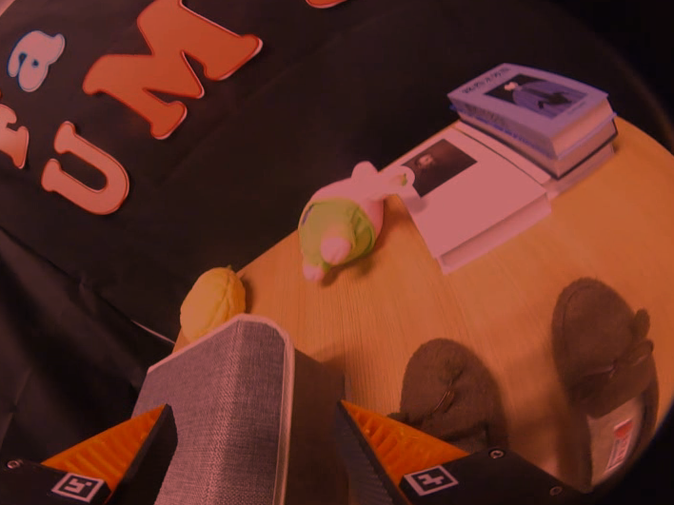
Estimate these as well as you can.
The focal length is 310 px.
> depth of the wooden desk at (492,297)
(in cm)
29.9
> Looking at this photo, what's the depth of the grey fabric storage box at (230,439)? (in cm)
16.1
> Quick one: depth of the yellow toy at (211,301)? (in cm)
54.9
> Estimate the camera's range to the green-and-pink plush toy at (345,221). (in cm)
41.4
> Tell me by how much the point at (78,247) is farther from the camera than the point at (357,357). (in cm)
45.8
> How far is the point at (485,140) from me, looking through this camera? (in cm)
43.0
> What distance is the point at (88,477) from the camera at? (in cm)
4.4
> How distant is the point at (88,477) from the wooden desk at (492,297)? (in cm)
34.7
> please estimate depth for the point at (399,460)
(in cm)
8.8
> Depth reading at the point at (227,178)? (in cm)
71.8
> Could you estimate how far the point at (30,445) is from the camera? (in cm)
41.8
